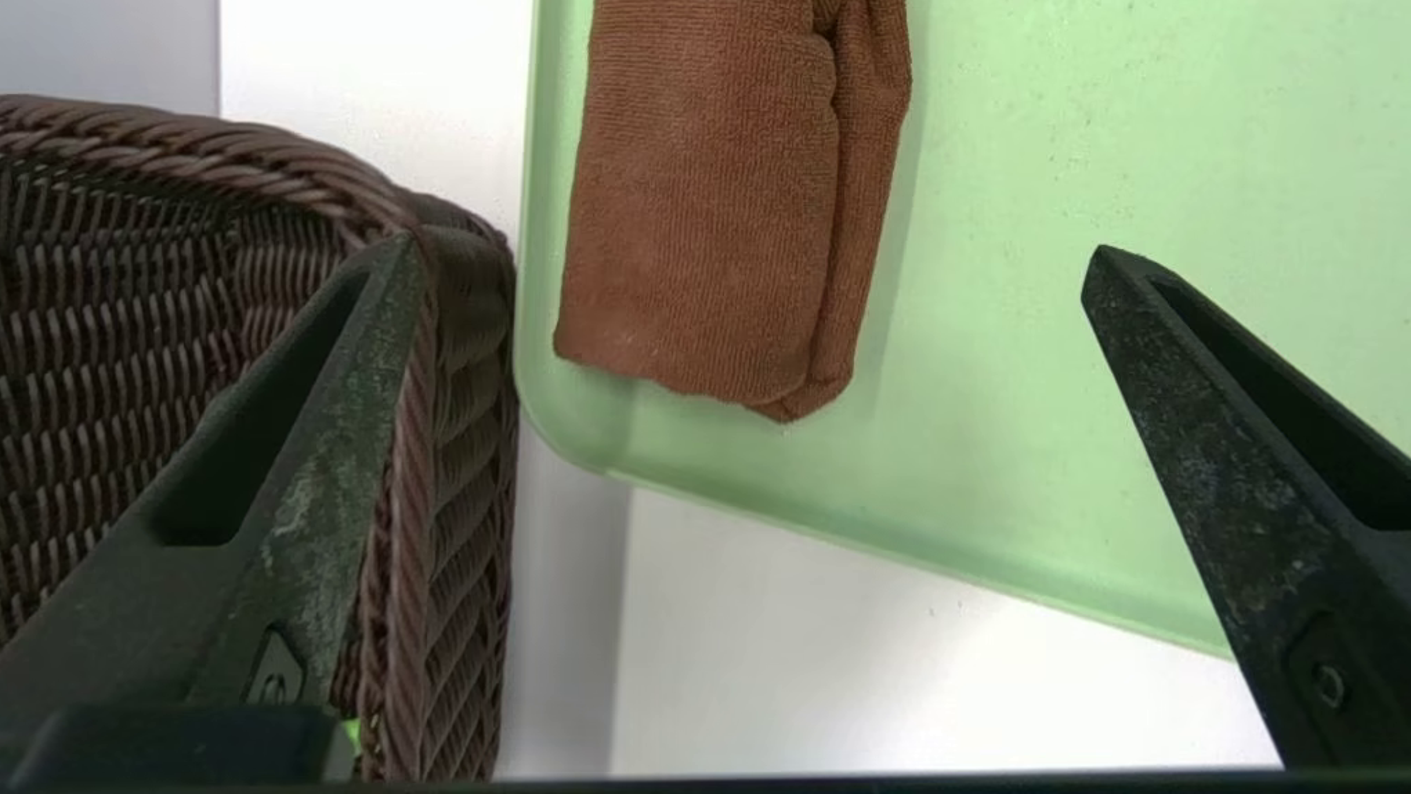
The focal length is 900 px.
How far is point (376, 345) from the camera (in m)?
0.104
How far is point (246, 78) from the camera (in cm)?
37.0
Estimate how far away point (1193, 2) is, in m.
0.214
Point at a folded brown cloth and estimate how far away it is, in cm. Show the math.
Position in the image: (726, 143)
Edges: (580, 133), (894, 162)
Span in the image = sqrt((894 - 580)**2 + (162 - 133)**2) = 315 px
Physical span ~ 8.1 cm
Distance = focal length * physical span / span in the image = 900 * 8.1 / 315 = 23.1 cm
